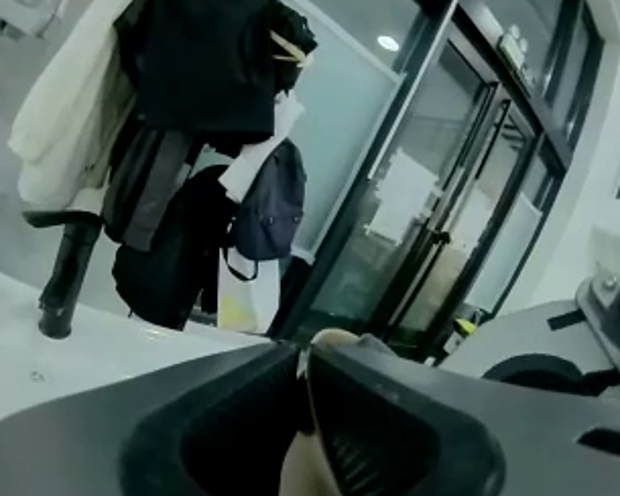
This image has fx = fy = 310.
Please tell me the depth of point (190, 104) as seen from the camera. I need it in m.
0.596 m from the camera.

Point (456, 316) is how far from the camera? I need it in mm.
Around 2857 mm.

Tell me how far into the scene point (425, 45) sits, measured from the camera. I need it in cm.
I'd say 155.3 cm.

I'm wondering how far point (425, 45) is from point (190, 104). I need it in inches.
About 64.7 in.

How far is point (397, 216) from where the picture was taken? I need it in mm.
That's 2006 mm.

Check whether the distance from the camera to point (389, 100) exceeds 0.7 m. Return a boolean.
True

